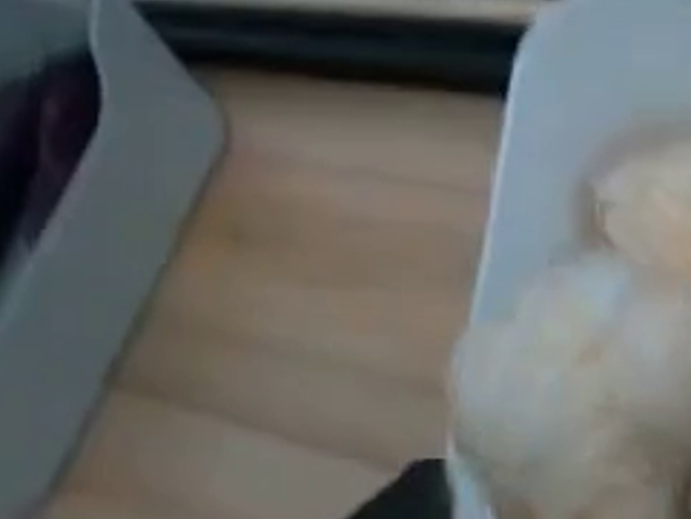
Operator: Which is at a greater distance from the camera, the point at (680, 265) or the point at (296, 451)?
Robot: The point at (296, 451)
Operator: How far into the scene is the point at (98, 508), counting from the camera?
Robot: 13.3 inches
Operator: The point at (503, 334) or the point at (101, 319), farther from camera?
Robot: The point at (101, 319)
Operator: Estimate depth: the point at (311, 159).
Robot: 13.9 inches
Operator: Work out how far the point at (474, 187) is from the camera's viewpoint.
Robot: 12.4 inches
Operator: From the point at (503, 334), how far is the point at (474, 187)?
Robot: 8.2 inches
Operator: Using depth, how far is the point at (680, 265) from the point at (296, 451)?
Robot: 5.5 inches
